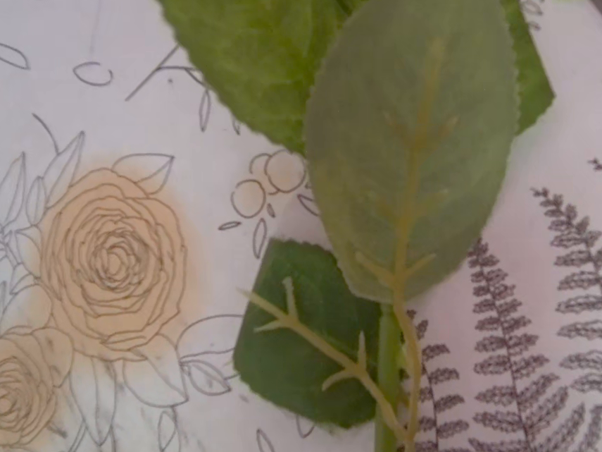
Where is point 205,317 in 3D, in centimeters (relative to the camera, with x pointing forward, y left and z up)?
(11.8, 2.1, -2.0)

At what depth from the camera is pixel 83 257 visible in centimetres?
13.1

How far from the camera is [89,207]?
0.430 feet

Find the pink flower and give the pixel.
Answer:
[410, 163]

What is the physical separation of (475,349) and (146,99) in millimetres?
95

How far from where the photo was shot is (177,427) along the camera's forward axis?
0.120m

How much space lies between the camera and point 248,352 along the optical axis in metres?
0.111

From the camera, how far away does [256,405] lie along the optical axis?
0.369 ft

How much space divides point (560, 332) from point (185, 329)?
8.5 centimetres

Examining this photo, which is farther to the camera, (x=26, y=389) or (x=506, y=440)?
(x=26, y=389)

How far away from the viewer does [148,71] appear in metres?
0.126

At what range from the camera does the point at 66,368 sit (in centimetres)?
13.2

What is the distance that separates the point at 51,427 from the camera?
13.3cm

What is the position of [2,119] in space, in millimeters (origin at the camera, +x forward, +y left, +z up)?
(142, 72, 25)

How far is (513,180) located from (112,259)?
96mm

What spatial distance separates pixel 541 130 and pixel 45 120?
0.394 feet
